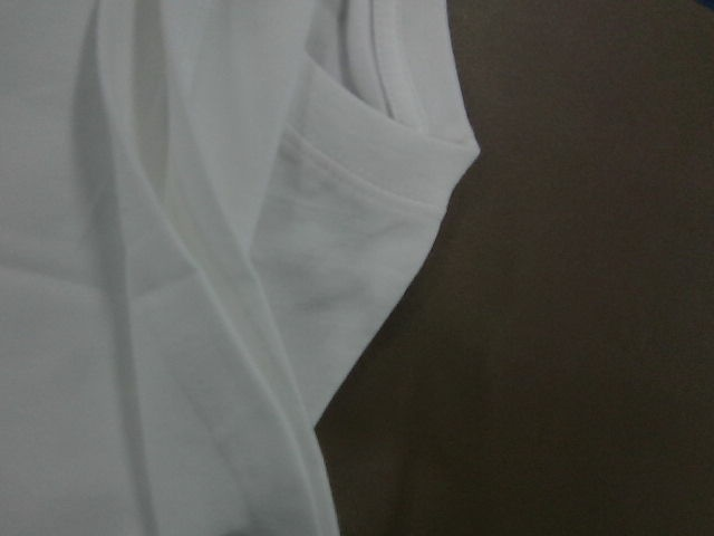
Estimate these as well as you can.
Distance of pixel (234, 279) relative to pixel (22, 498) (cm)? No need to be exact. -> Estimated: 8 cm.
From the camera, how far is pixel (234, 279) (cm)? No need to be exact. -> Pixel (234, 279) sits about 15 cm away.
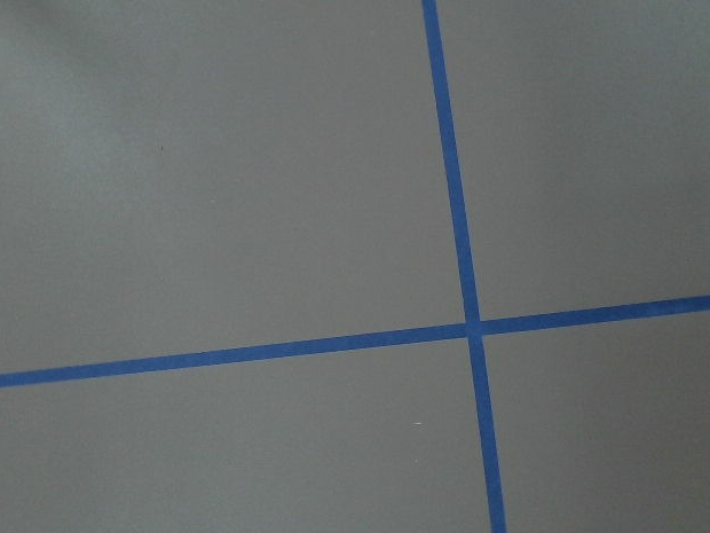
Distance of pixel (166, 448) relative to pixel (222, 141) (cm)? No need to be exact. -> Estimated: 22 cm.
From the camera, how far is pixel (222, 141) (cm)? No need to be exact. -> Pixel (222, 141) sits about 38 cm away.
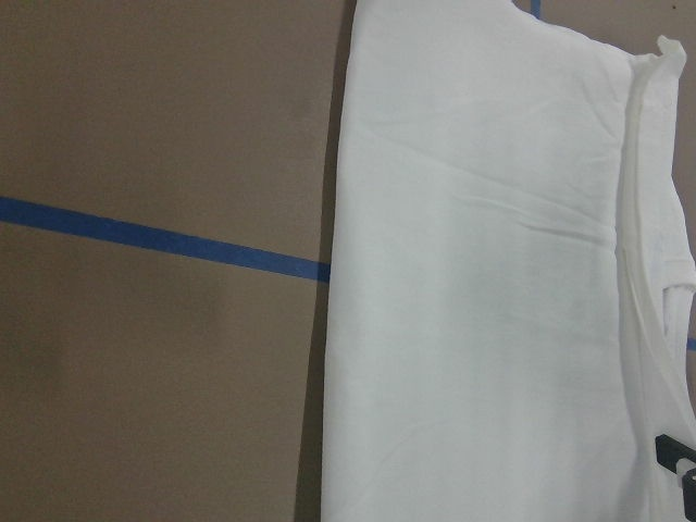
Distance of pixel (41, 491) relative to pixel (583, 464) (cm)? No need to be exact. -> Estimated: 30 cm.
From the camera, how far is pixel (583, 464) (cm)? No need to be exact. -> Pixel (583, 464) sits about 33 cm away.
